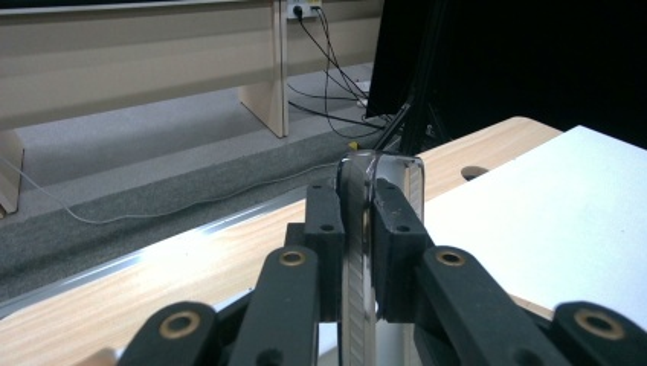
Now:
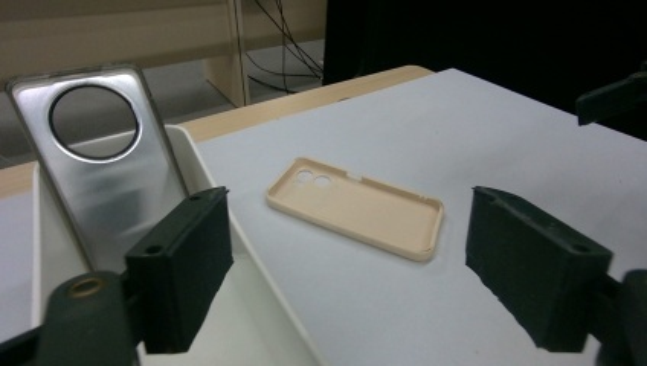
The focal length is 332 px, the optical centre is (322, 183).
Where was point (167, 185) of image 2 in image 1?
out of view
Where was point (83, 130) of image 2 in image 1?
[119, 156]
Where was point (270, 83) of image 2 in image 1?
[308, 107]
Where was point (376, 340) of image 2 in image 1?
out of view
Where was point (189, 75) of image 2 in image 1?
[223, 97]
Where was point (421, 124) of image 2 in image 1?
[595, 218]
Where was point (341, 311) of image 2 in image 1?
out of view
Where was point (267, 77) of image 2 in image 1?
[304, 100]
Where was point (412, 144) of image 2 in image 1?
[602, 253]
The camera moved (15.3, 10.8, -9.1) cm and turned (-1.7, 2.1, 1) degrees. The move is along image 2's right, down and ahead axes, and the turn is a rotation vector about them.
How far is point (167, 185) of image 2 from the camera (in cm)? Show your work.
Same point in image 1: out of view, so can't triangulate
Depth ≈ 24.7 cm
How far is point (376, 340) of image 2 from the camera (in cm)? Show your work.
Same point in image 1: out of view, so can't triangulate
Depth ≈ 23.2 cm
